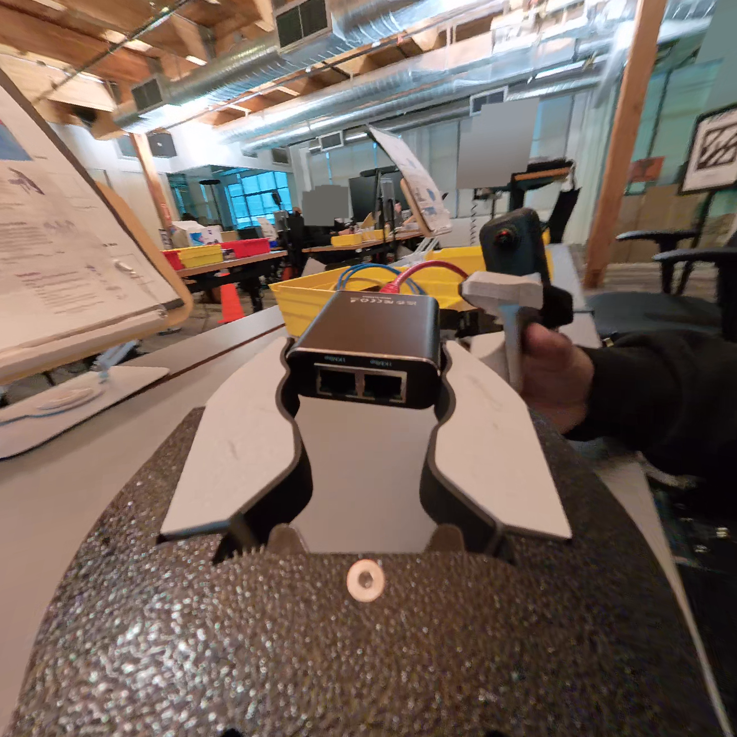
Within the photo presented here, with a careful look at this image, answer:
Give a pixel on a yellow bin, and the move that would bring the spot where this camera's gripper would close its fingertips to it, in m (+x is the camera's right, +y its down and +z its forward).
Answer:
(303, 307), offset (-0.114, -0.097, 0.402)

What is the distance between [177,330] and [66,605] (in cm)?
422.3

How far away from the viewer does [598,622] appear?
0.048 meters

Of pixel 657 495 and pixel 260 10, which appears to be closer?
pixel 657 495

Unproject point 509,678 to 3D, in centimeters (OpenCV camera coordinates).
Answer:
(1.8, 4.0, 4.0)

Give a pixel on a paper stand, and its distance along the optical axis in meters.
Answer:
[80,247], 0.401 meters

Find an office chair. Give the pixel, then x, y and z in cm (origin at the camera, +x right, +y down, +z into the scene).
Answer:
(678, 259), at (82.1, -29.0, 82.0)

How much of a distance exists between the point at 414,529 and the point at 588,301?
1460 mm

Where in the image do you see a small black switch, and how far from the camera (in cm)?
(375, 327), 11.5 cm

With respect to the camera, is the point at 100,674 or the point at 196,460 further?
the point at 196,460

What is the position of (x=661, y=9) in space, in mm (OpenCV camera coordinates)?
(2332, -2858, 2463)

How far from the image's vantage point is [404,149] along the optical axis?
50.67 inches

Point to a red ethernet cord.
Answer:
(434,263)

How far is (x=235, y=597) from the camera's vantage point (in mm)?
47

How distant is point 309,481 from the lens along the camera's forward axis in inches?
3.15

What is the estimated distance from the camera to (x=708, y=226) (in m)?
3.583

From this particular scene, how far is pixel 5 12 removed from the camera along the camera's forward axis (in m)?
3.421

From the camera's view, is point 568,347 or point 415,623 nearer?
point 415,623

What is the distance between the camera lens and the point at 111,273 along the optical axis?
0.419m

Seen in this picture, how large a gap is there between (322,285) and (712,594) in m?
0.658

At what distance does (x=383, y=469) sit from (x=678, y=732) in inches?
9.10

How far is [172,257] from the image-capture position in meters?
1.736
